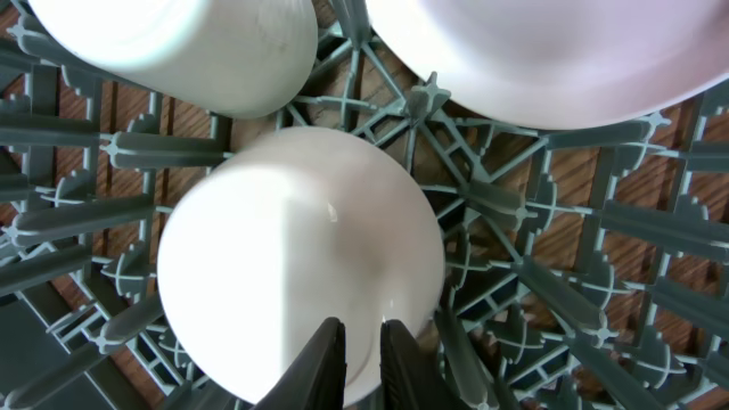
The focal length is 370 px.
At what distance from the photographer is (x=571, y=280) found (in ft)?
0.681

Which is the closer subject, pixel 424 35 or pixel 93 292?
pixel 424 35

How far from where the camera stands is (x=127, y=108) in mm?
221

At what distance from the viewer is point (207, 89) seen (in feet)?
0.434

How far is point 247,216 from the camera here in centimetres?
11.4

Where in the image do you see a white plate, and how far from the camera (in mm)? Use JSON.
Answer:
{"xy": [535, 57], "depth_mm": 189}

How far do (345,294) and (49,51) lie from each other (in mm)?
143

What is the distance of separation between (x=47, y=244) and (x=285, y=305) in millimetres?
200

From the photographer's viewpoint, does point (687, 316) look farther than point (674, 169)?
No

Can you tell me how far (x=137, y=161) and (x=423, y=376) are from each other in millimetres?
135

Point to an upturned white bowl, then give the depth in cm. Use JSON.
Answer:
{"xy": [296, 249], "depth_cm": 11.0}

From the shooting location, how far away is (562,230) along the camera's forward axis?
0.218 m

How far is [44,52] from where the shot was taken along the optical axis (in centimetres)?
13.7

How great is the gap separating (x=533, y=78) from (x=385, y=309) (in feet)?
0.482

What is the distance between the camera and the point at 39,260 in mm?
195

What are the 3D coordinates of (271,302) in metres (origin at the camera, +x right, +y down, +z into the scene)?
(-0.027, 0.030, 0.111)

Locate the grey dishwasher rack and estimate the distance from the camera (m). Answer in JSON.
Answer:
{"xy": [638, 285], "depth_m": 0.207}

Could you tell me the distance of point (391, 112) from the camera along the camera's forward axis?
202 millimetres

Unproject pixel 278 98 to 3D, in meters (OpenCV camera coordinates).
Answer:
(-0.039, -0.050, 0.175)

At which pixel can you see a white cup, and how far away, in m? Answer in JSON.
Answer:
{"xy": [171, 46], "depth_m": 0.101}
